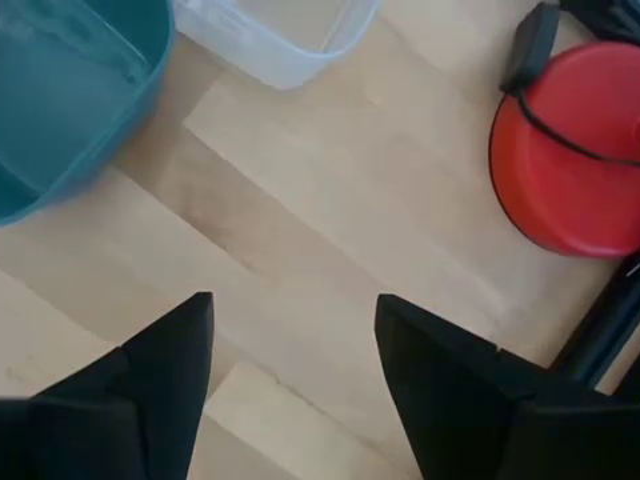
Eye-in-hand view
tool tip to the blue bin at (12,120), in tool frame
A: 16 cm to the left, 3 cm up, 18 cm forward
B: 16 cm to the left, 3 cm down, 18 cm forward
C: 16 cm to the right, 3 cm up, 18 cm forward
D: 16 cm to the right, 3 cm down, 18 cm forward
A
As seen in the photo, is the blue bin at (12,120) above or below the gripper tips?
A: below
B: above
B
